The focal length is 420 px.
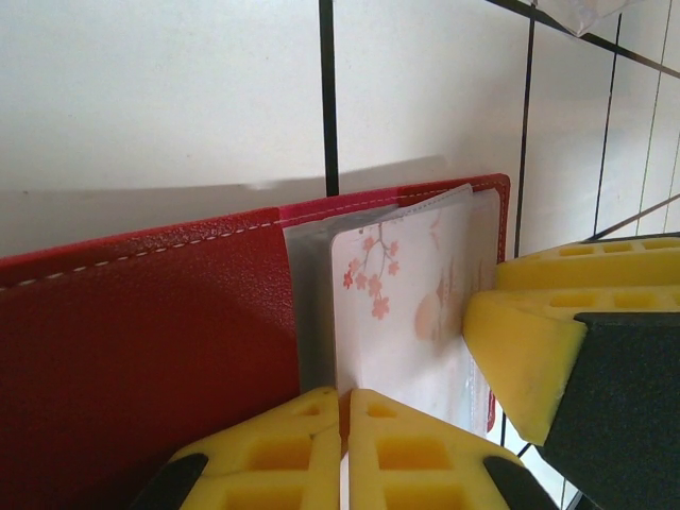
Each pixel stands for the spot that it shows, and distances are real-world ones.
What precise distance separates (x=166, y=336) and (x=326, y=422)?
1.23 inches

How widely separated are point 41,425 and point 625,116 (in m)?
0.300

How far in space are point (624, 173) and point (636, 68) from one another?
0.061 metres

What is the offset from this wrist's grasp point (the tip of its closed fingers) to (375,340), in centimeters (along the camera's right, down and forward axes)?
(0.7, -1.5, 0.4)

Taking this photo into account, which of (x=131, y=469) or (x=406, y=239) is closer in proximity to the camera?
(x=131, y=469)

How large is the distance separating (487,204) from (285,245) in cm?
8.0

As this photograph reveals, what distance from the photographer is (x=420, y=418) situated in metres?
0.076

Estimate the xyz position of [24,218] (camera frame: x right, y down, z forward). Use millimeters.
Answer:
(-45, -6, 60)

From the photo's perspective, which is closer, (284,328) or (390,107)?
(284,328)

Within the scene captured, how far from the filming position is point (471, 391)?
0.144 metres

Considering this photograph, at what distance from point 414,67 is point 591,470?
0.352 feet

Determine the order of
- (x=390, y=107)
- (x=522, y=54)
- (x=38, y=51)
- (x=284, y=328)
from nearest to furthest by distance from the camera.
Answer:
1. (x=38, y=51)
2. (x=284, y=328)
3. (x=390, y=107)
4. (x=522, y=54)

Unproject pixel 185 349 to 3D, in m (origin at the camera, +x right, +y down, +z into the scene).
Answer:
(-0.025, 0.015, 0.070)

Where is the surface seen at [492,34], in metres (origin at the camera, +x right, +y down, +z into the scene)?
(0.050, -0.072, 0.135)

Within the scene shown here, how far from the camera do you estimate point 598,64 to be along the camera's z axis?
202mm

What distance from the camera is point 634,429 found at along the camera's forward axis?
0.286 feet

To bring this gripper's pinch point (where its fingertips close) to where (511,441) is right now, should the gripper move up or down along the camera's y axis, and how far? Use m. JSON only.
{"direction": "down", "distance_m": 0.056}

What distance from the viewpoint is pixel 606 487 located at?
93 millimetres

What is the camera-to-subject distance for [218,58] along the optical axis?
0.076 metres

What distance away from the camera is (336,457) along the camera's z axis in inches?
2.50

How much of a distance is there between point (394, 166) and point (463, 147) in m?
0.034

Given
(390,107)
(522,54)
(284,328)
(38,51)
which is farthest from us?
(522,54)

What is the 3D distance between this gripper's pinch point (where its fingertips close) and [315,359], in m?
0.013

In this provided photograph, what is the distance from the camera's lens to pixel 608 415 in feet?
0.294

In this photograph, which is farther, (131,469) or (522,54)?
(522,54)

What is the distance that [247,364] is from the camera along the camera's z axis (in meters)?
0.079

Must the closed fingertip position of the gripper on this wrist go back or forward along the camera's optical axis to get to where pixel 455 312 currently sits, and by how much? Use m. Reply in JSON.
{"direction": "forward", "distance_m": 0.032}
